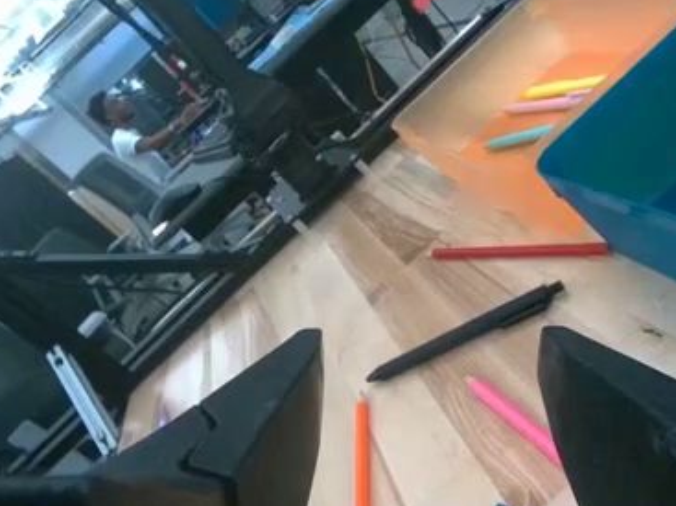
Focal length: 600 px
If the red pencil located at (566, 249) started tipping sideways toward the orange pencil located at (361, 405), which side of the red pencil located at (566, 249), left or right as the camera sees it, would need a brace? Answer in JSON.
Answer:
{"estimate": "left"}
Reading this image like a line of English text, which would you reach first, the red pencil located at (566, 249) or the orange pencil located at (361, 405)? Answer in JSON.
Answer:
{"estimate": "the orange pencil"}
To tow the pink pencil located at (533, 433) toward the nearer side edge of the picture, do you pull it left? Answer in JSON.
Answer:
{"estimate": "no"}
Relative to the pink pencil located at (533, 433), is the camera's pointing error a leftward one? Answer in JSON.
Answer:
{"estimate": "yes"}
